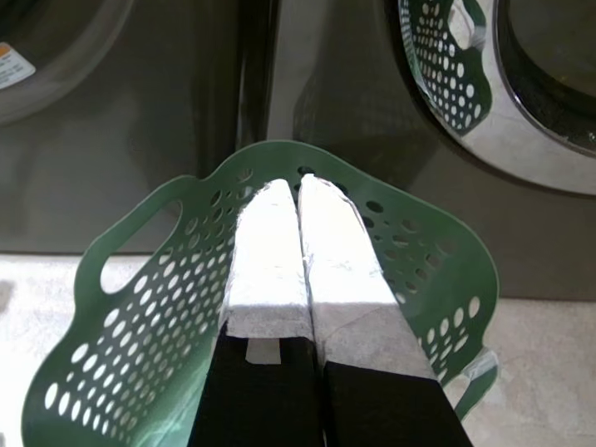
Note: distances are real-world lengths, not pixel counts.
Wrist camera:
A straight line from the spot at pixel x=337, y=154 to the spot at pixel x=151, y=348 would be 27.7 cm long.
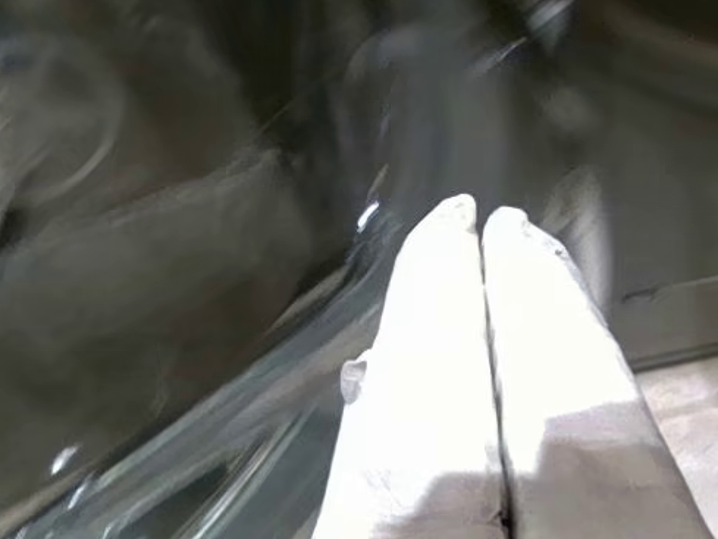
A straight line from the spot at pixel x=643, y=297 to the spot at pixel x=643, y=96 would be 20.4 cm long.
